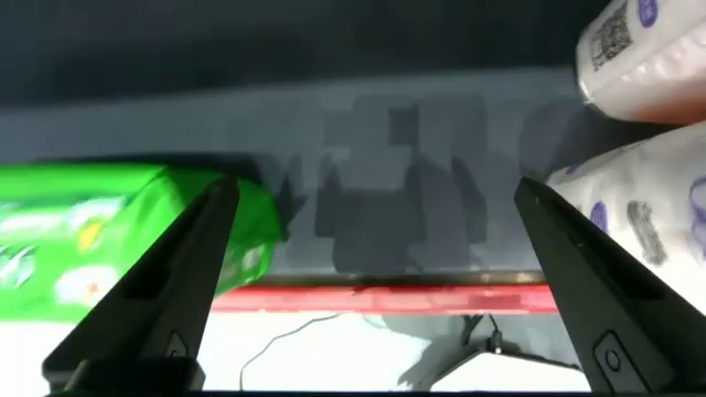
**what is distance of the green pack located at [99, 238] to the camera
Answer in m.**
0.147

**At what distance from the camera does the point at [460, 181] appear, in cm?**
23.7

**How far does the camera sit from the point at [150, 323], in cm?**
7.2

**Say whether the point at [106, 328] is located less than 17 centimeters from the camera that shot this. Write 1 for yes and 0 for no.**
1

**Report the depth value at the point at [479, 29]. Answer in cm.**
25.4

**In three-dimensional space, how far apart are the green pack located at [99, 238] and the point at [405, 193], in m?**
0.166

